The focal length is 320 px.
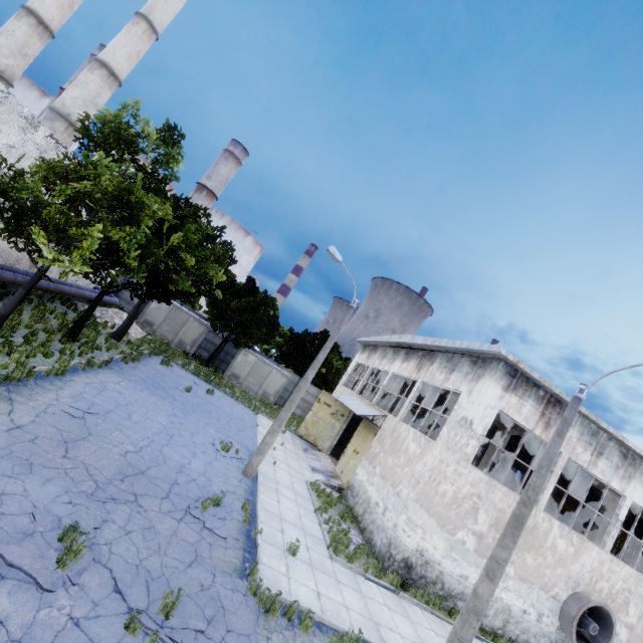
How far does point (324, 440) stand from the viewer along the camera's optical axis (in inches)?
965

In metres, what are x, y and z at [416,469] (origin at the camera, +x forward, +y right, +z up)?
(14.33, 4.23, -6.60)

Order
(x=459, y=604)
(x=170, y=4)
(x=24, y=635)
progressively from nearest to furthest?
(x=24, y=635)
(x=459, y=604)
(x=170, y=4)

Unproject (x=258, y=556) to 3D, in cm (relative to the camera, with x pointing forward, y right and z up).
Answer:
(884, -173, -645)

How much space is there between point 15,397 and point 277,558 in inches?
350

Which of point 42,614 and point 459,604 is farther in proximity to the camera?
point 459,604

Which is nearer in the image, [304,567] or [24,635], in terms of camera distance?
[24,635]

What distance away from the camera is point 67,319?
685 inches

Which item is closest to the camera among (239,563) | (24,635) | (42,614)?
(24,635)

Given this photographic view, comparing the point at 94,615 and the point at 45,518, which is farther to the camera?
the point at 45,518

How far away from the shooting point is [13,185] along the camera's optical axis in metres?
10.3

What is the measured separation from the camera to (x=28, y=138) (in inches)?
572

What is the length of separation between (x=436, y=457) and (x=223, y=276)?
13.9 meters

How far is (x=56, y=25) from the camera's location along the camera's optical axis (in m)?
30.2

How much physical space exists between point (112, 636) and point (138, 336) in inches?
917

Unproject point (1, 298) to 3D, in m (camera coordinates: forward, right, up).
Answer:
(15.26, -15.19, 1.07)

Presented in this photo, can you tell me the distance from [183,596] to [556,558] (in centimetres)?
1556

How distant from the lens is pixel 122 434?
10.7 meters

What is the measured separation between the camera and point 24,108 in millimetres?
13609

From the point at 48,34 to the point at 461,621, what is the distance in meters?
50.0

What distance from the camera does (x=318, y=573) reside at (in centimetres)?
1005

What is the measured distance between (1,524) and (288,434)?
20166 millimetres

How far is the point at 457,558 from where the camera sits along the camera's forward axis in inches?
510
